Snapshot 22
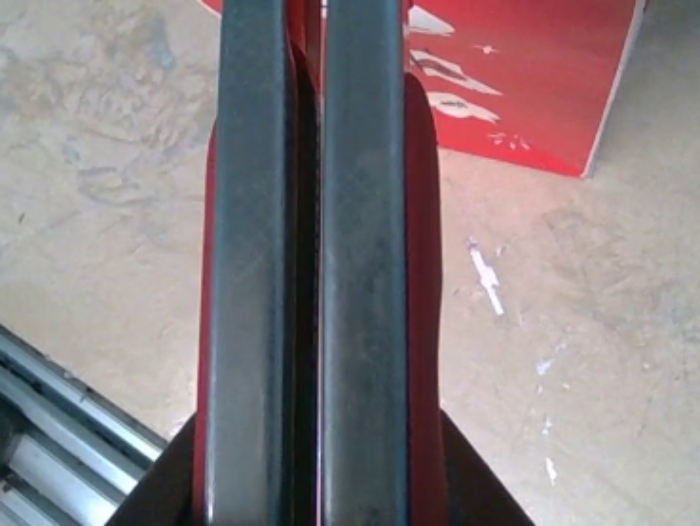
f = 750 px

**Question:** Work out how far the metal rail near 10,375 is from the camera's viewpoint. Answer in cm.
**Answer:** 41.8 cm

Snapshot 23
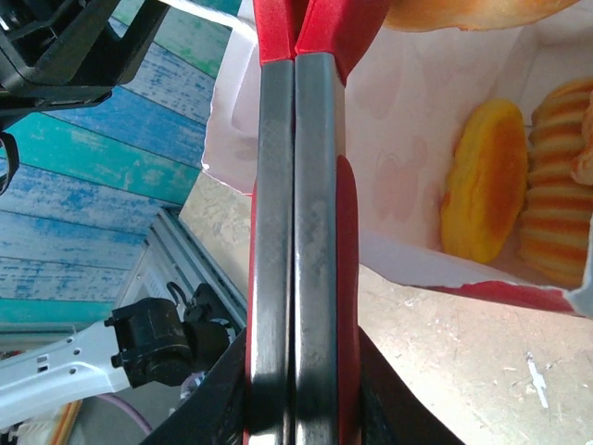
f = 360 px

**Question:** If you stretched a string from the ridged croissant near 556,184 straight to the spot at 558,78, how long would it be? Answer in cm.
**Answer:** 10.5 cm

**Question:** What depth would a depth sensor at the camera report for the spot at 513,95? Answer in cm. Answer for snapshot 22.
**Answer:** 22.2 cm

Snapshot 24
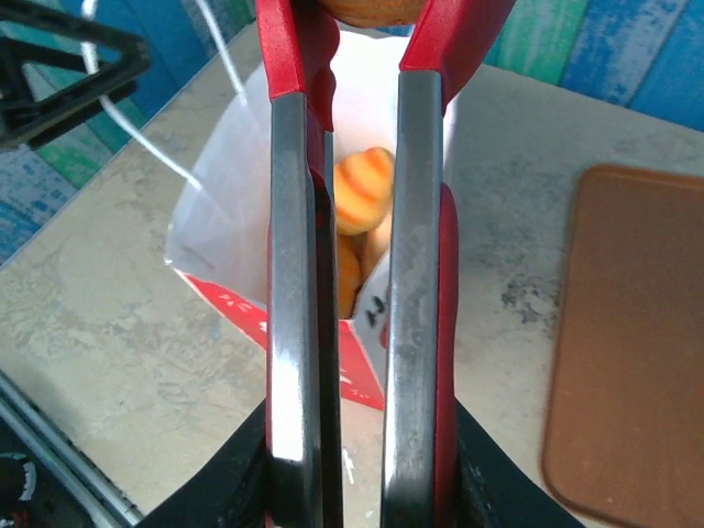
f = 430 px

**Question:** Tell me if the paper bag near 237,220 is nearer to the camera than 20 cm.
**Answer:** nope

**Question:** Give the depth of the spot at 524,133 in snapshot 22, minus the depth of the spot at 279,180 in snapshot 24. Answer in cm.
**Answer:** 19.8 cm

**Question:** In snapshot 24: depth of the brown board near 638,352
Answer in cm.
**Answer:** 42.0 cm

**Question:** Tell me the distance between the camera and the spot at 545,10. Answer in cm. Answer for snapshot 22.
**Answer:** 14.1 cm

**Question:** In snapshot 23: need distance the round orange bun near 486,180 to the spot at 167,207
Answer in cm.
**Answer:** 58.6 cm

